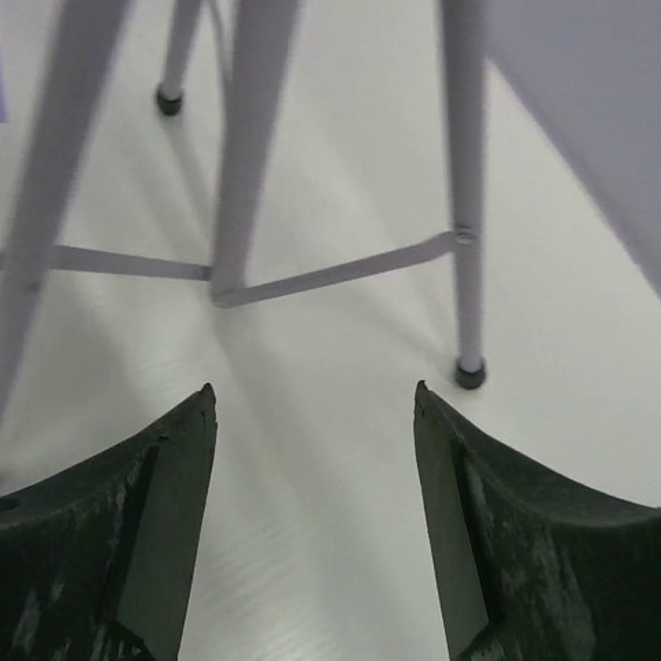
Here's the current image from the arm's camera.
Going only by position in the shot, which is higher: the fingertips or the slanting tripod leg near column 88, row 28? The slanting tripod leg near column 88, row 28 is higher in the shot.
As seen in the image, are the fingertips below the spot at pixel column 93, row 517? No.
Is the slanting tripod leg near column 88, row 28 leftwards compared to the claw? Yes.
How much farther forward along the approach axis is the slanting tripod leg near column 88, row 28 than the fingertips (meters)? Estimated 0.040 meters.
